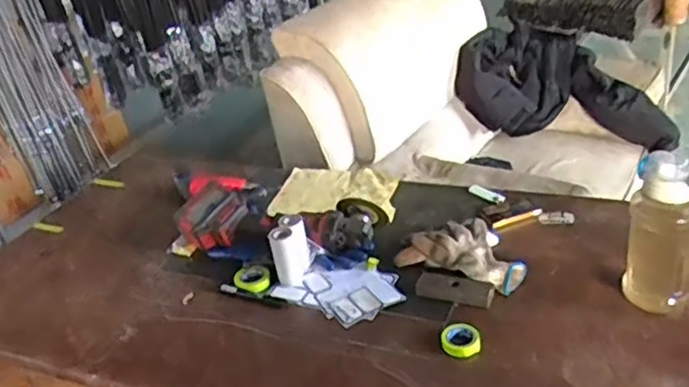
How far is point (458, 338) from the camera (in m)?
0.97
